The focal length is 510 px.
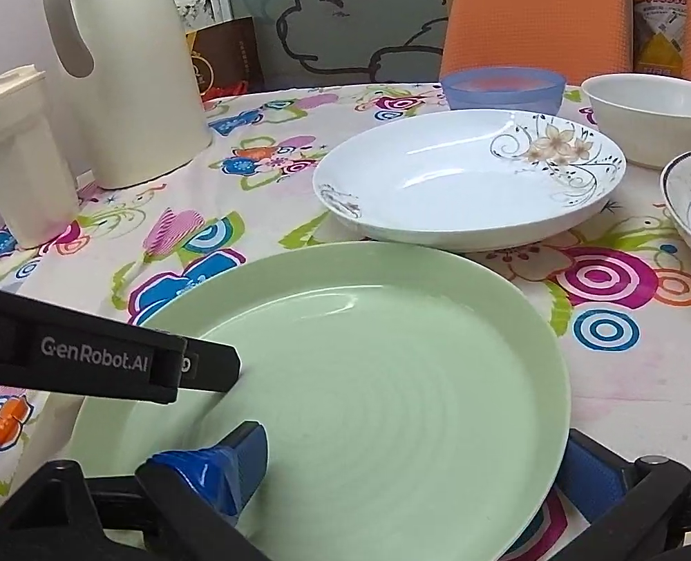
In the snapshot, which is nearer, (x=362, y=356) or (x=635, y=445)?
(x=635, y=445)

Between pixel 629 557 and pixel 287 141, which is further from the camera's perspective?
pixel 287 141

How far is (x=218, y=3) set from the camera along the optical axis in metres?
1.72

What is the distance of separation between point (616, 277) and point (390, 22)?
152.5cm

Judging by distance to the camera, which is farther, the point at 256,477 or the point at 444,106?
the point at 444,106

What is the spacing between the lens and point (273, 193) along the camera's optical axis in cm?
37.2

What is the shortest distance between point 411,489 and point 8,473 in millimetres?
186

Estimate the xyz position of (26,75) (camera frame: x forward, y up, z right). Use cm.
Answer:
(34.6, 17.0, -27.1)

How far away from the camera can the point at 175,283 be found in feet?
0.96

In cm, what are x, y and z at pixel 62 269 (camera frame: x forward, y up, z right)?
(34.8, 1.0, -21.4)

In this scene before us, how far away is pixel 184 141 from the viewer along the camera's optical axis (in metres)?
0.48

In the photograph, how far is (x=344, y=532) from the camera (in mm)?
129

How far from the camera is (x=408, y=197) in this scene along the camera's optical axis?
32.0 centimetres

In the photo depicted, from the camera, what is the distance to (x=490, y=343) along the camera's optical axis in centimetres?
16.9

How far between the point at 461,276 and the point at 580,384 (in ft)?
0.20

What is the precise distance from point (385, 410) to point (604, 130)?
0.902 feet

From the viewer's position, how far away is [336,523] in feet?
0.43

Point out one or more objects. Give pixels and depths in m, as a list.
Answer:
- small cream jug [16, 157]: 0.359 m
